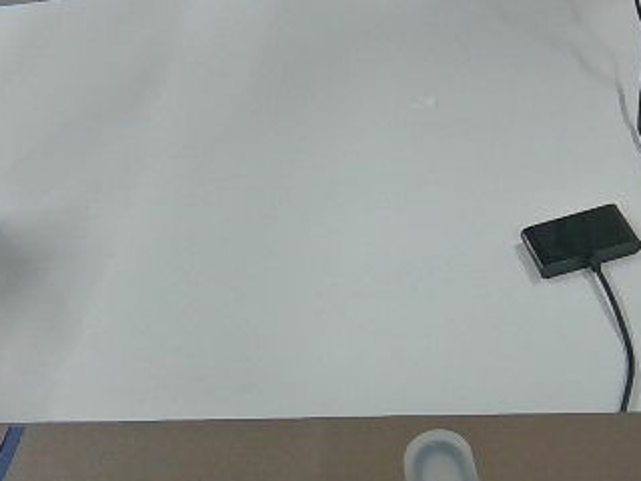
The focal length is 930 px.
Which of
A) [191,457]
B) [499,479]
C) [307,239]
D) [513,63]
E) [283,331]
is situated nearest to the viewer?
[499,479]

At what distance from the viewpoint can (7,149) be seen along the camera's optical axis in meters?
0.920

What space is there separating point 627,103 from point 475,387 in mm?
322

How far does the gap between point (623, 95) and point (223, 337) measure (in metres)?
0.399

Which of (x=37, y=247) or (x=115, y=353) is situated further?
(x=37, y=247)

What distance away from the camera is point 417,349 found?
24.78 inches

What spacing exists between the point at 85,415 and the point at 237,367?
109 millimetres

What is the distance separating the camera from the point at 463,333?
0.631 meters

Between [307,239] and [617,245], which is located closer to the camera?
[617,245]

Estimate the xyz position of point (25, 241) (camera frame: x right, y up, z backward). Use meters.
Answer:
(-0.250, -0.001, -0.806)

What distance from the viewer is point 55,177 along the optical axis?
868 mm

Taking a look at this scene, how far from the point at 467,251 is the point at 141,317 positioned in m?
0.250

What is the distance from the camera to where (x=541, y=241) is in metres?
0.662

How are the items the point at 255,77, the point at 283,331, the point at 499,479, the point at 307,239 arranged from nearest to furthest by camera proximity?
the point at 499,479 < the point at 283,331 < the point at 307,239 < the point at 255,77

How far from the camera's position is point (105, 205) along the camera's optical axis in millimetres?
822

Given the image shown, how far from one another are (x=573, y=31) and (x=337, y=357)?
43.0 centimetres

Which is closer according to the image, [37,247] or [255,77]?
[37,247]

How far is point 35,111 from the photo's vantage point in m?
0.963

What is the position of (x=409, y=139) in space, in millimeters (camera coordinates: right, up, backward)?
(77, 87, -801)

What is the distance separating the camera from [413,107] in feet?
2.735

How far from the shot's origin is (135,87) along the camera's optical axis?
95.7 cm

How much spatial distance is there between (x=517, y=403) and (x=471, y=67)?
1.273 feet

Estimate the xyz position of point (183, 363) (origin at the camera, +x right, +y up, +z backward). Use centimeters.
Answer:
(-9.7, -8.8, -66.5)
